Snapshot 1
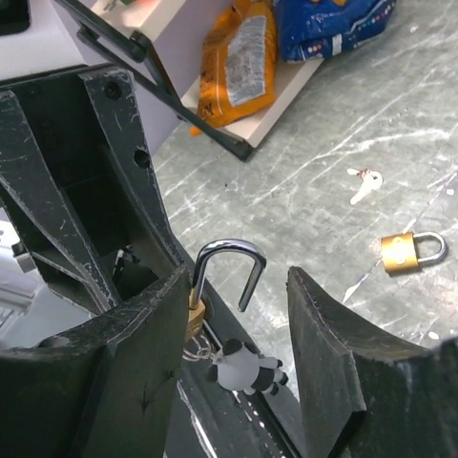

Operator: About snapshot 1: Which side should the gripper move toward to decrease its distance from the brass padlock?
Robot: Right.
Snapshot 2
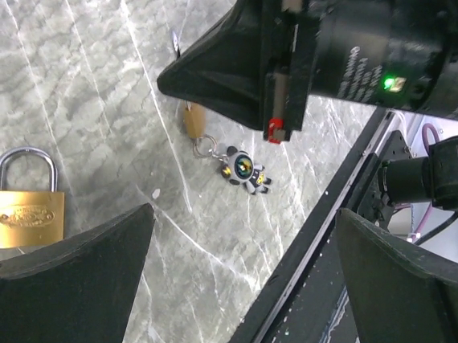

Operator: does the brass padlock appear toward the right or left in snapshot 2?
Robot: Left.
